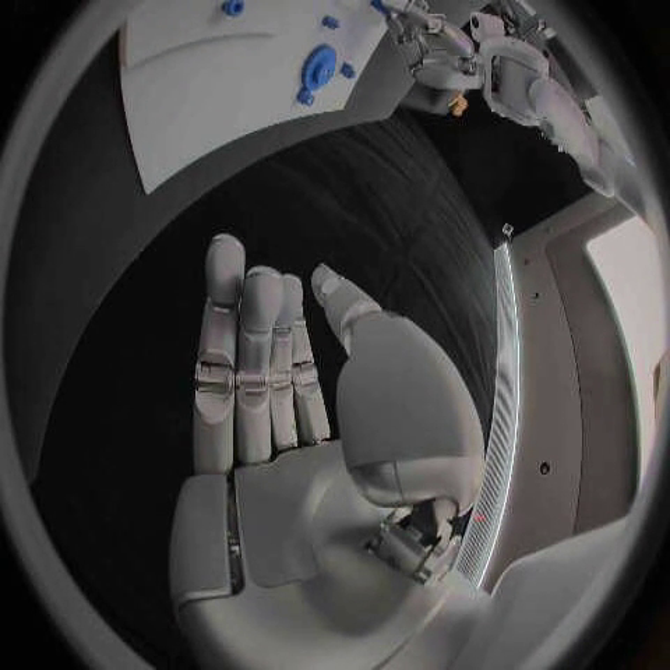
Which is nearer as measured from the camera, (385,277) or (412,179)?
(385,277)

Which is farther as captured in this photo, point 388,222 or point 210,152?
point 388,222

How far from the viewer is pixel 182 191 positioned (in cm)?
16.5

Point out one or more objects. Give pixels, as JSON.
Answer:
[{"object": "board", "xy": [211, 98]}]

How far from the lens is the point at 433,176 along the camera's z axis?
148.4cm

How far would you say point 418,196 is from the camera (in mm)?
1228

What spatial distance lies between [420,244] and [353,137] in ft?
2.553

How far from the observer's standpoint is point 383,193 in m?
1.034

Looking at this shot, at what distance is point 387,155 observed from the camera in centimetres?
117.9

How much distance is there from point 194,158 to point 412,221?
1276 mm

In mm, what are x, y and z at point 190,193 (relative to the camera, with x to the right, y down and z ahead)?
(-183, -150, 180)

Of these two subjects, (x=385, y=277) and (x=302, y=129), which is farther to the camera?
(x=385, y=277)

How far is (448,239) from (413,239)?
54.2 centimetres

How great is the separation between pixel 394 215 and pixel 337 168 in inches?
16.21

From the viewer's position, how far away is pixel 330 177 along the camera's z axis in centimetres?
86.4

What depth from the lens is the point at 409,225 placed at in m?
1.080

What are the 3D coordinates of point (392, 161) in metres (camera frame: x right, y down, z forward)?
(0.496, -1.099, 1.194)

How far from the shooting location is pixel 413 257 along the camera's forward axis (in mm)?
1026
